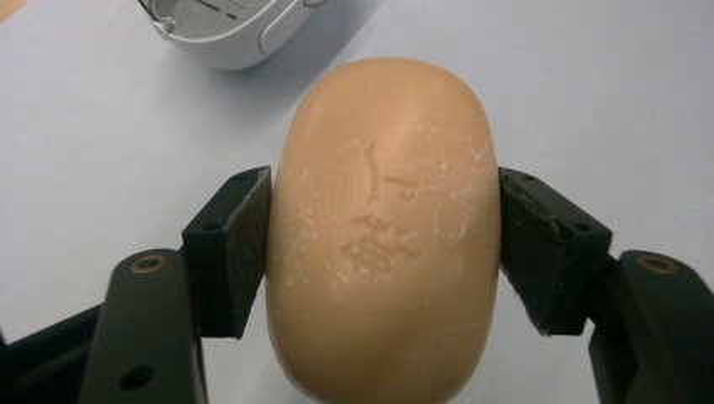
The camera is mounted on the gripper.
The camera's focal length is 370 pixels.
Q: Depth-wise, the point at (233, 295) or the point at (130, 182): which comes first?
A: The point at (233, 295)
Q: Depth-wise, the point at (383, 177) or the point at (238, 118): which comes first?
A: The point at (383, 177)
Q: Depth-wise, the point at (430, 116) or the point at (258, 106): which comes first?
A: The point at (430, 116)
